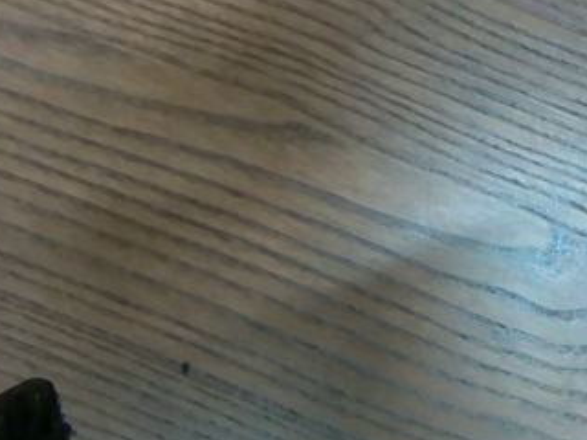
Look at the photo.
- How far does the camera sit from the surface at (531, 219)?
- It's about 17.5 centimeters away.
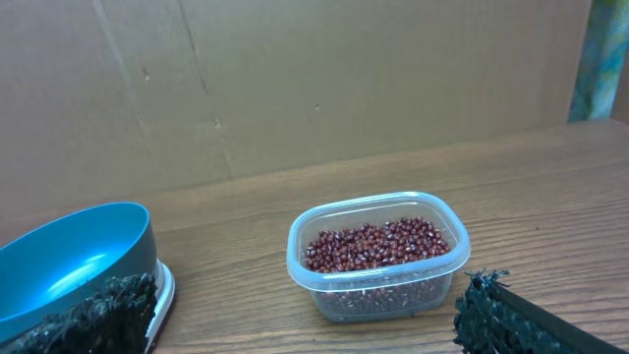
- How far does the camera sit from the surface at (189, 288)?
- It's about 37.9 centimeters away.
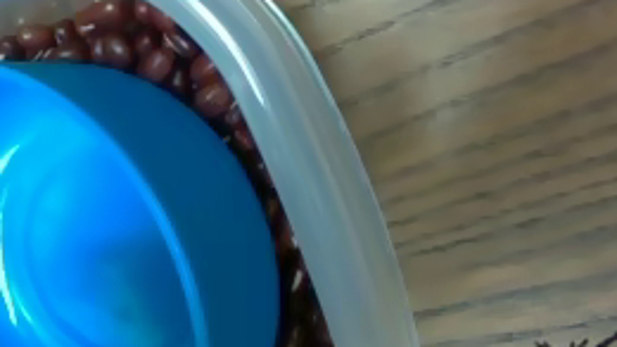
- How far does the camera sit from the surface at (525, 255)?
- It's about 18.0 centimeters away.
